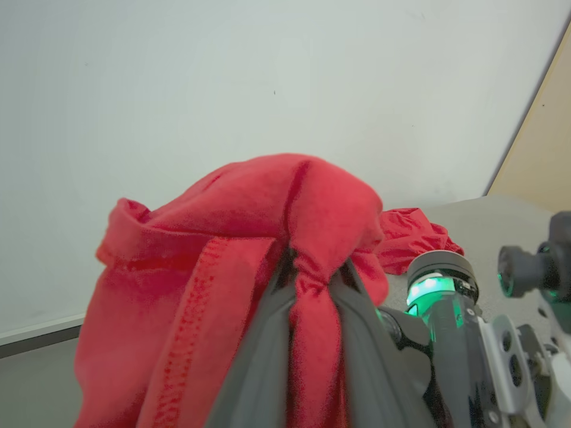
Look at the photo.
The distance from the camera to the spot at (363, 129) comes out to 873 mm.
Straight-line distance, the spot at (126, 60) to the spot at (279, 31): 312 mm.
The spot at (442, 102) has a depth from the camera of 995 mm.
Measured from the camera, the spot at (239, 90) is 651 mm away.
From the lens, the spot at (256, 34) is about 618 mm away.
